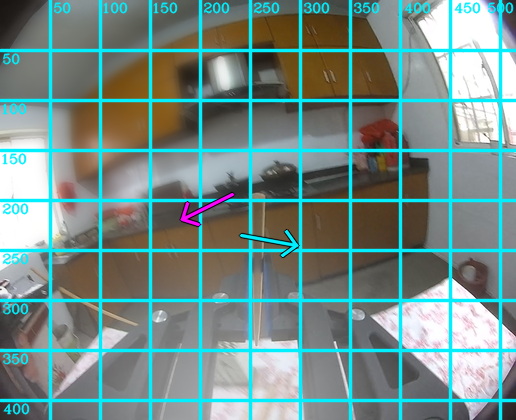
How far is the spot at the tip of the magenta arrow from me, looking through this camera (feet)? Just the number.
5

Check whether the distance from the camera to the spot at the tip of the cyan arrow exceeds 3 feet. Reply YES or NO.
YES.

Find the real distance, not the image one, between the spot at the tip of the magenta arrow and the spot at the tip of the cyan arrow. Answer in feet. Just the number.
3

